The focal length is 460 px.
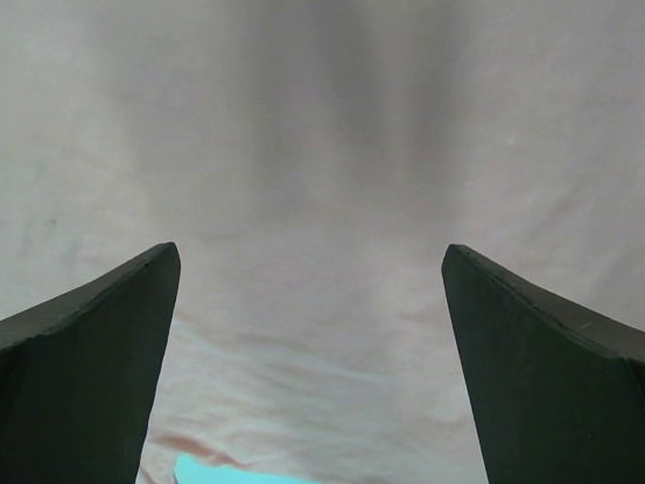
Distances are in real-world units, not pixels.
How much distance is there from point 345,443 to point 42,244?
210 millimetres

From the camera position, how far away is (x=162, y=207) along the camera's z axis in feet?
0.75

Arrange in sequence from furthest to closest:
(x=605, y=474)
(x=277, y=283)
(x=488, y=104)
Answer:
(x=277, y=283) → (x=488, y=104) → (x=605, y=474)

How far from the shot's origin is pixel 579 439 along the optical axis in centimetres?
7.5

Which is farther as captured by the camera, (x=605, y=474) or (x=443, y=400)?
(x=443, y=400)

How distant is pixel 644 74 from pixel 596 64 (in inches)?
0.69

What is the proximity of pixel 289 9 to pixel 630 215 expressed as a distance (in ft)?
0.54

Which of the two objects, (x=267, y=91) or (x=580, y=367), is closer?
(x=580, y=367)

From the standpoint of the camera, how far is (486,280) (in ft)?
0.37

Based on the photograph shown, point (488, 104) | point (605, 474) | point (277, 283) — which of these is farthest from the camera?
point (277, 283)

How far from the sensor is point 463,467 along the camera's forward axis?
264mm

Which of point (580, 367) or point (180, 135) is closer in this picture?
point (580, 367)

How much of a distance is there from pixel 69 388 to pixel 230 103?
150 mm

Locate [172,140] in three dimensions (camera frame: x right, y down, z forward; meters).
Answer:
(-0.071, -0.048, 0.214)

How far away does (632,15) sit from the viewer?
0.17 meters

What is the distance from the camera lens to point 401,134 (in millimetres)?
197

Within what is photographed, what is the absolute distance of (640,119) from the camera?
18.1 cm

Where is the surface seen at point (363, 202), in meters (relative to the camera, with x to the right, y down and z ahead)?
(0.019, -0.018, 0.212)

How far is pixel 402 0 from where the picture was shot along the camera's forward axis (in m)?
0.18

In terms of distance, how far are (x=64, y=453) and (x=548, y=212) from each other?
0.641 ft

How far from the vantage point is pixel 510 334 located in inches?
3.94

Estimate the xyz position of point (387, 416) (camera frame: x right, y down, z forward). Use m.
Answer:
(0.037, 0.100, 0.259)
